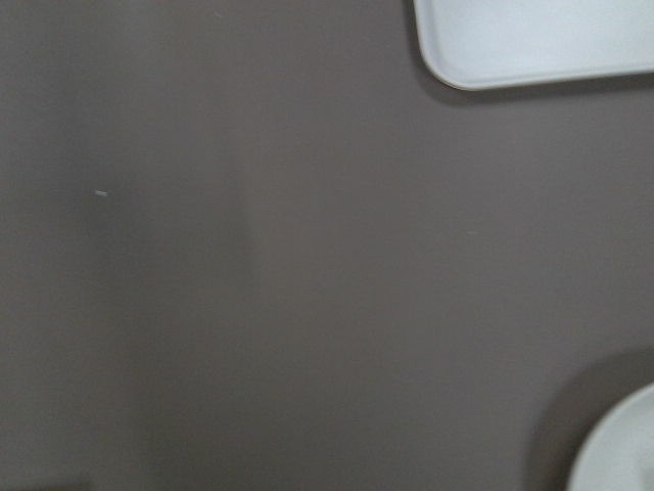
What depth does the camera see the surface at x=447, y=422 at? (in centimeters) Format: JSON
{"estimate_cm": 31}
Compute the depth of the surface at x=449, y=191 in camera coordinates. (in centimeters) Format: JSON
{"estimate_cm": 33}
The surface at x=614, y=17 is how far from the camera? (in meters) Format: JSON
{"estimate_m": 0.33}
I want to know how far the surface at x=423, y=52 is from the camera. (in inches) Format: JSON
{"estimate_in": 13}
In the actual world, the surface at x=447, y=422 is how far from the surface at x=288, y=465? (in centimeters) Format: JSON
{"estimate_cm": 11}
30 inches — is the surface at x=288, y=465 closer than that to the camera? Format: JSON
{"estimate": true}
